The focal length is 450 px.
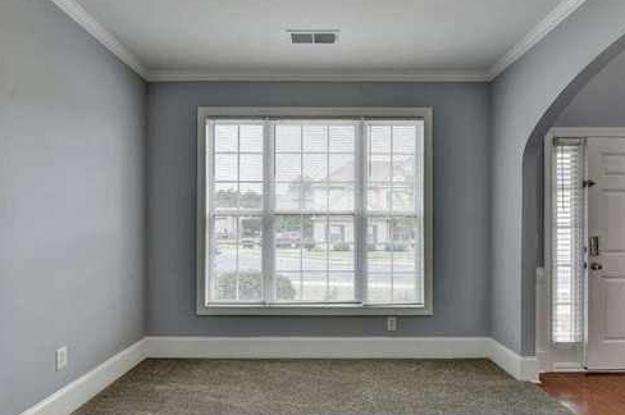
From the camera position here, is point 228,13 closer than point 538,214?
Yes

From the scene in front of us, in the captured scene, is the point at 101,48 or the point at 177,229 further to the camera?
the point at 177,229

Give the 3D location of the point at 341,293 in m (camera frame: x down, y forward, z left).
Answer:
(0.81, 4.22, -0.27)

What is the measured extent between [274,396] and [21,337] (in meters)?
1.71

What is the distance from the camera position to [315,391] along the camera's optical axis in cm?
337

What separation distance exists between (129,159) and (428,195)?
2710 mm

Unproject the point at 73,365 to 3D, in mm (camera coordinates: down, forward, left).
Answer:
(1064, 2967, 1607)

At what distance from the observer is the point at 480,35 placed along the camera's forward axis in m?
3.42

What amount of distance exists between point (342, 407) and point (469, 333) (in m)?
1.73

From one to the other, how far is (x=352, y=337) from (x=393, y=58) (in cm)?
253

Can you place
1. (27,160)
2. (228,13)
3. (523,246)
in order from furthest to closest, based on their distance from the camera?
(523,246), (228,13), (27,160)

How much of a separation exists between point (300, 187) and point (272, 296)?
3.46 ft

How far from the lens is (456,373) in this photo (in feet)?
12.4

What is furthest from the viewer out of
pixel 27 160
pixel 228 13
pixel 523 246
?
pixel 523 246

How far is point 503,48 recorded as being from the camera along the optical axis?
3.67 m

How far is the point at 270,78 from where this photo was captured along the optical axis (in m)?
4.20

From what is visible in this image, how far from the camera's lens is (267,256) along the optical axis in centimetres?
420

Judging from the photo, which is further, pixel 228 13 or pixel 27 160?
pixel 228 13

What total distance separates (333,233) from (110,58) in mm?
2397

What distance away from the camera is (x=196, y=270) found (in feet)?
13.7

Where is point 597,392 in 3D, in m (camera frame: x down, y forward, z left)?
(1.42, 3.48, -2.18)

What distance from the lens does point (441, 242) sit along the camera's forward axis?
426 cm

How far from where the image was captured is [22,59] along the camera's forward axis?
247 cm
